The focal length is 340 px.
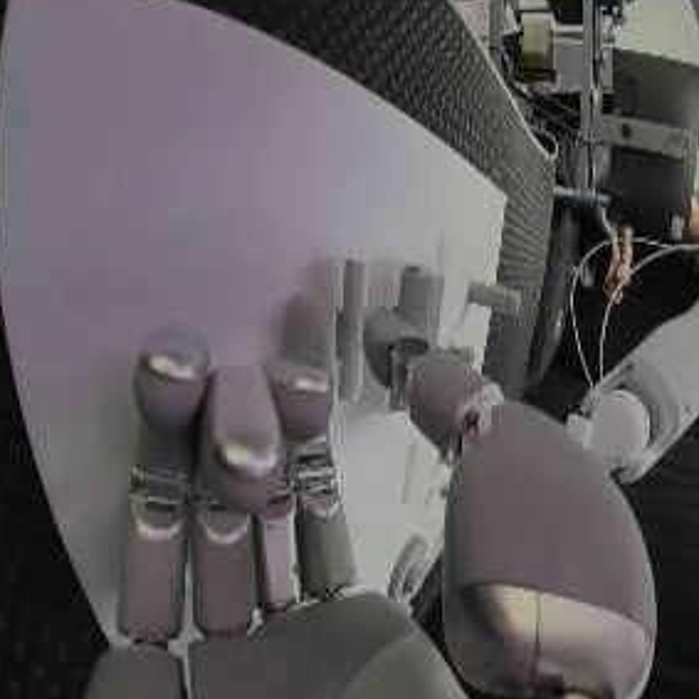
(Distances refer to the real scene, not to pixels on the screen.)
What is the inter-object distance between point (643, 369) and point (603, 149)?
968mm

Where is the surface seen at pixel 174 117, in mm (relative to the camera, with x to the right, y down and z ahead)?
(-54, -59, 87)

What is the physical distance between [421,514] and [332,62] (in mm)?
305

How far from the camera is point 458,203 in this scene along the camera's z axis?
0.239 metres

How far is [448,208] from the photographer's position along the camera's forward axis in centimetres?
22.8

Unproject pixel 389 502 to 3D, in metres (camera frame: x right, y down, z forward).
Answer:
(0.031, 0.095, 0.243)

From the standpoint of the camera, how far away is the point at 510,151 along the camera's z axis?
0.332m

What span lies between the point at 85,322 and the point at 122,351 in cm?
1.4

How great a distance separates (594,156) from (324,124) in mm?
1247

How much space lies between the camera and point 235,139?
0.104 meters

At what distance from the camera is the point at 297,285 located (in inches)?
5.41

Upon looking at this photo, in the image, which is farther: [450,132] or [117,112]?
[450,132]

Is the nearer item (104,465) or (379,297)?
(104,465)

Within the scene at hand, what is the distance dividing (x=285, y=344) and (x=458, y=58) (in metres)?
0.218

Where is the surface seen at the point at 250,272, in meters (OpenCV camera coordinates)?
(-0.036, -0.023, 0.119)

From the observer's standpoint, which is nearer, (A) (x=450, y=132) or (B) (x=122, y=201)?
(B) (x=122, y=201)

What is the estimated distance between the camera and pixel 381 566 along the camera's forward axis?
0.848 feet

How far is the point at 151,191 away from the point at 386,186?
0.389ft

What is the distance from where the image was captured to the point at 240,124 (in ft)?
0.343

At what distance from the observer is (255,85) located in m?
0.105

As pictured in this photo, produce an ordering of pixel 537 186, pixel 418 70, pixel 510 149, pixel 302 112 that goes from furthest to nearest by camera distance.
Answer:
pixel 537 186, pixel 510 149, pixel 418 70, pixel 302 112

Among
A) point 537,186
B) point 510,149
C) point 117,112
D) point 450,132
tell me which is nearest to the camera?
point 117,112

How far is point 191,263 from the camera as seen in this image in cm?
10.1
